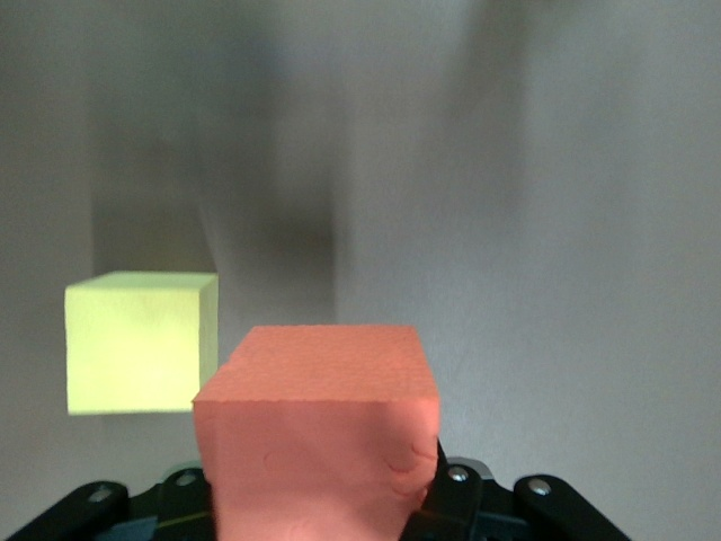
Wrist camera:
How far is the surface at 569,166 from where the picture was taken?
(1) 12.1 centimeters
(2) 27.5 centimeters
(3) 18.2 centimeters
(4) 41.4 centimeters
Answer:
(2) 27.5 centimeters
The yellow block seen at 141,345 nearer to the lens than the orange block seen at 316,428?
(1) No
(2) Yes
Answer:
(1) No
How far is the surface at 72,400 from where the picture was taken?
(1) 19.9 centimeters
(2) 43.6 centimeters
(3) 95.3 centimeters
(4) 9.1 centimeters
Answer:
(1) 19.9 centimeters
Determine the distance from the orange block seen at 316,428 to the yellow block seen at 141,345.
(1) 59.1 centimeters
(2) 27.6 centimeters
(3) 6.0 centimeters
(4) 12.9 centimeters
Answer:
(4) 12.9 centimeters
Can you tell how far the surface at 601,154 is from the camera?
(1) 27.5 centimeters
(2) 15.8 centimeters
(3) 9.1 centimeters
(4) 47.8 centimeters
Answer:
(1) 27.5 centimeters
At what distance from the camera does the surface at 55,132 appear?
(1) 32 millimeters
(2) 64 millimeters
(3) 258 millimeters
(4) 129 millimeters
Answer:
(3) 258 millimeters
